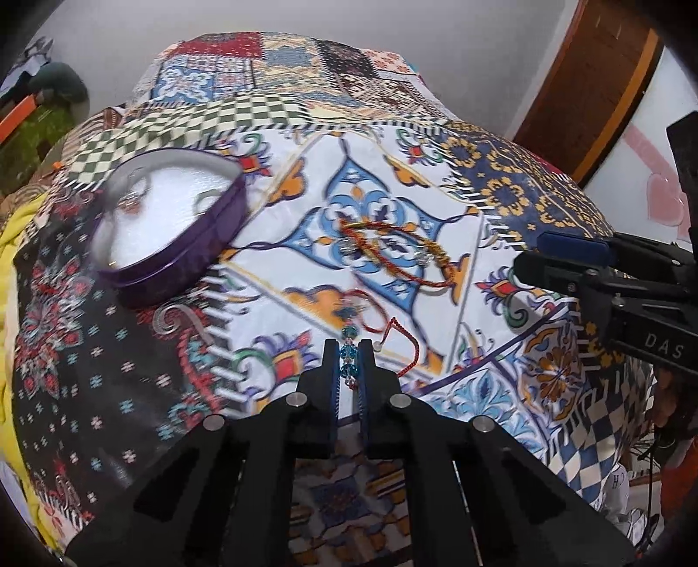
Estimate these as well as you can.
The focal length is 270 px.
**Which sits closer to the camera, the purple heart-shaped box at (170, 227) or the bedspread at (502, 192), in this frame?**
The purple heart-shaped box is in front.

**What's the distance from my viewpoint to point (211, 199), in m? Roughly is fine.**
Roughly 0.13 m from the viewpoint.

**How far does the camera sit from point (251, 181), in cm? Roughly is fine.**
Maybe 16 cm.

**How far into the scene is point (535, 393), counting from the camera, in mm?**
Point (535, 393) sits about 110 mm away.

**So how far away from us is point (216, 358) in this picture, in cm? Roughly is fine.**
It's about 11 cm away.

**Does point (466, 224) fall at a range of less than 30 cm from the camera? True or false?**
true

